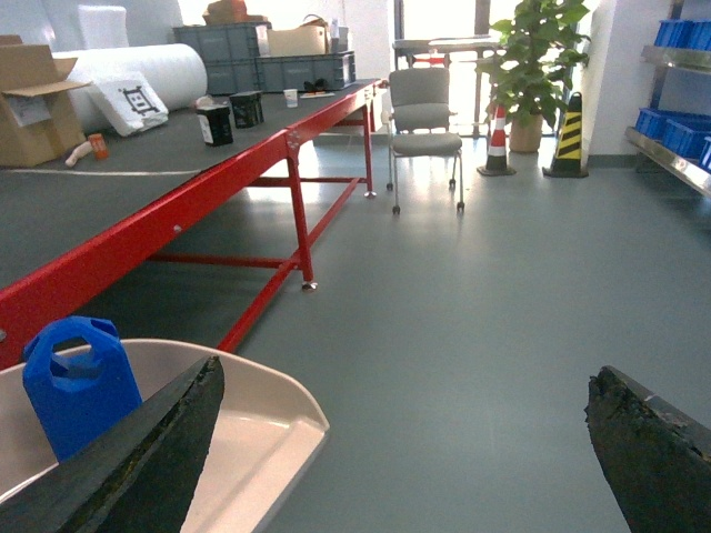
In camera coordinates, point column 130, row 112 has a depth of 1929 mm.
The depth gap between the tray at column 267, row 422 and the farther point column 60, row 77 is 1350 mm.
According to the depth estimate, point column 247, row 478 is 245 mm from the camera.
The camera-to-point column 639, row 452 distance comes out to 82 mm.
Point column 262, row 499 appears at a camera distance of 230 mm.
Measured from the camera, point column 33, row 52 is 1527 mm away.
